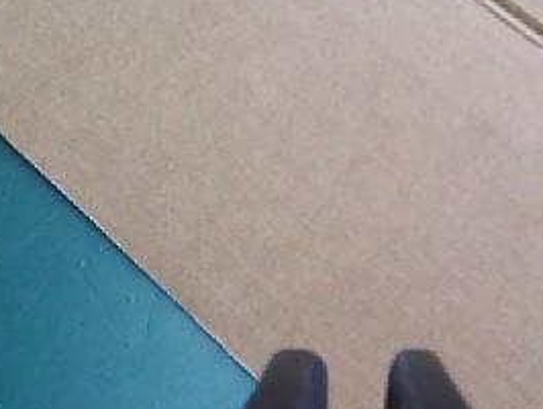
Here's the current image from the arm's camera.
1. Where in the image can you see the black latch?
not in this picture
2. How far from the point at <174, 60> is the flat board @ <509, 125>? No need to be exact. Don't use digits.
eighty-five millimetres
